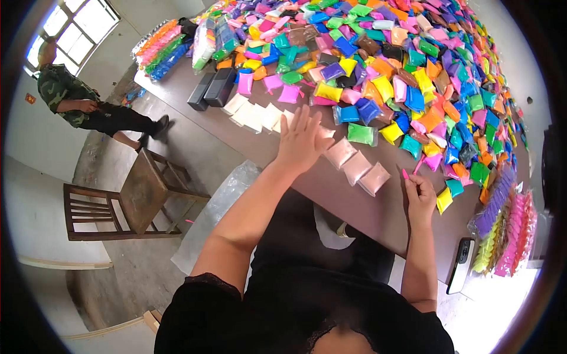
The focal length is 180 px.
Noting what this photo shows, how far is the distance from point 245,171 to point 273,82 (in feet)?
1.941

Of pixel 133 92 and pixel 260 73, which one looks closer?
pixel 260 73

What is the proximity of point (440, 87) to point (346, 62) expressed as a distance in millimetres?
276

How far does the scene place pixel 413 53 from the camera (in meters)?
0.301

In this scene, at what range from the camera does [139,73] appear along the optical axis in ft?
2.351

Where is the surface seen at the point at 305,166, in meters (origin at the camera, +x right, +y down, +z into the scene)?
(0.051, -0.009, 0.377)

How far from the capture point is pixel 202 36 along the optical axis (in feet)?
1.688

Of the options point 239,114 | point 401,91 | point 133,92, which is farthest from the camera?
point 133,92

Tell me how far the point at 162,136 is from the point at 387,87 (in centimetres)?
162.7

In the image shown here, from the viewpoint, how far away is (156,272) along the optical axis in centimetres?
104.5

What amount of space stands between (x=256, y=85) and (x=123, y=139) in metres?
1.472

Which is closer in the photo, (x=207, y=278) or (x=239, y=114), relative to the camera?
(x=207, y=278)

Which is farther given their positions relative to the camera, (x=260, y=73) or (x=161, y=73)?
(x=161, y=73)

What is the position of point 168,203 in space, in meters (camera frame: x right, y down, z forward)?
(-0.865, 0.252, 1.189)

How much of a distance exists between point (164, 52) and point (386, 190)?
3.381ft

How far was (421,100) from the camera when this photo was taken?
0.326 metres

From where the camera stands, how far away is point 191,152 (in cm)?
127.0

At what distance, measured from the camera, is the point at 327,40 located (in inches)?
16.49

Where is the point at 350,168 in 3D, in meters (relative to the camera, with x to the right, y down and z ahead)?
(0.158, -0.006, 0.389)

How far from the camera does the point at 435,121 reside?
0.320 m

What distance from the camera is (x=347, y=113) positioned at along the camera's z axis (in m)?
0.421

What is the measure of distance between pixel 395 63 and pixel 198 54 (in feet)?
2.167

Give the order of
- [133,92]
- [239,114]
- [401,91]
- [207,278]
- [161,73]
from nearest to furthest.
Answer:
[207,278] < [401,91] < [239,114] < [161,73] < [133,92]
